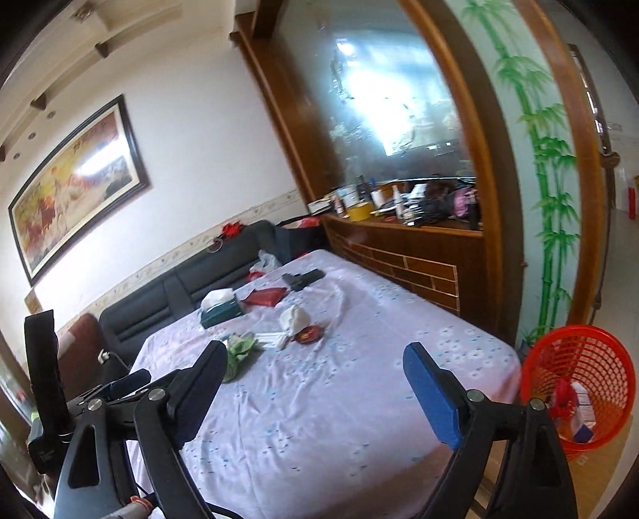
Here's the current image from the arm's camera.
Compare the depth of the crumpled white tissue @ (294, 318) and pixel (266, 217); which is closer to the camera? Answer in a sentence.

The nearer to the camera, of the crumpled white tissue @ (294, 318) and pixel (266, 217), is the crumpled white tissue @ (294, 318).

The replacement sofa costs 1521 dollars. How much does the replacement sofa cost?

1521 dollars

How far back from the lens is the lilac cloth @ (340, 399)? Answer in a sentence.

The lilac cloth @ (340, 399) sits 35.8 centimetres from the camera.

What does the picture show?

A tilted view of a room with a cloth-covered table holding small items, a black sofa, a framed picture, a red basket and dark gripper parts in the foreground.

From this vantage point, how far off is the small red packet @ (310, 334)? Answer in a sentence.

Seen from the camera, the small red packet @ (310, 334) lies at a depth of 50.6 centimetres.

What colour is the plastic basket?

Red-orange

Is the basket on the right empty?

No, there are some items inside it.

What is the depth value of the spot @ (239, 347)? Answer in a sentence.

Measured from the camera, the spot @ (239, 347) is 53.4 centimetres away.

